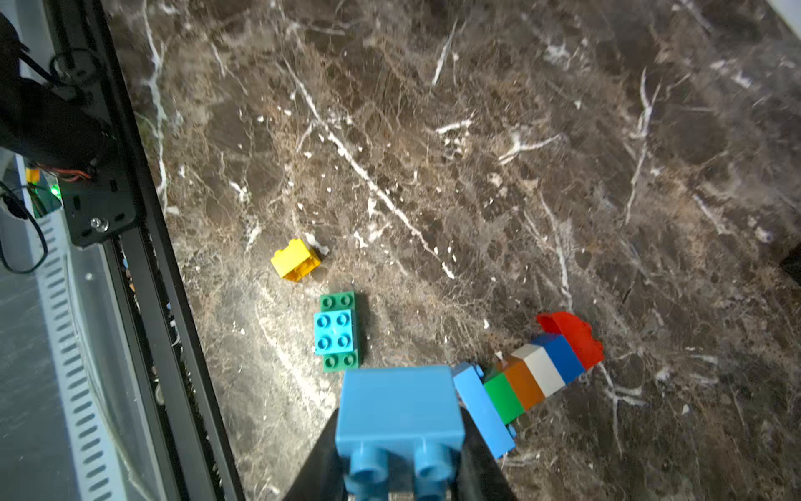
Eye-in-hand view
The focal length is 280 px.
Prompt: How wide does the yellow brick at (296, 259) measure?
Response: 3.3 cm.

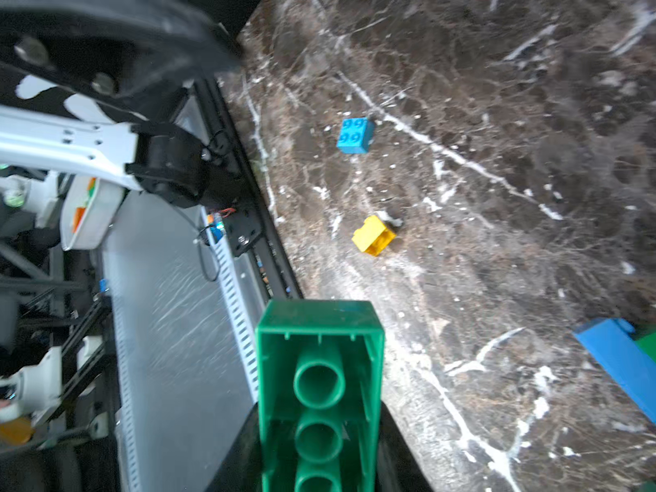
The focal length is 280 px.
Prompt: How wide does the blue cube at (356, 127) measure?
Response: 3.5 cm.

